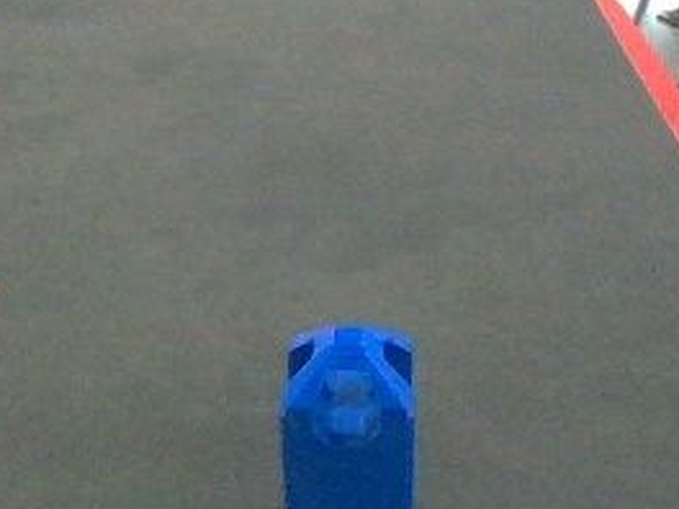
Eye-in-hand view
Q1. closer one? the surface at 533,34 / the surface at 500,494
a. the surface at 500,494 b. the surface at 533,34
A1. a

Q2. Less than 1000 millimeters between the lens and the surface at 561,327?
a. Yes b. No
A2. a

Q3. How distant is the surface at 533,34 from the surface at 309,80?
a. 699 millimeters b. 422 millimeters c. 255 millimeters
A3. c

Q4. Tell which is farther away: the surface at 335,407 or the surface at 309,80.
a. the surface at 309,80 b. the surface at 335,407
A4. a

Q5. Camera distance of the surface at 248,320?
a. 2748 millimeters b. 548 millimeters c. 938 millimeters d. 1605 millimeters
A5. b

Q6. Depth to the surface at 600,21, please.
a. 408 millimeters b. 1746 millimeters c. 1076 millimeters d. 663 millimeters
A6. c

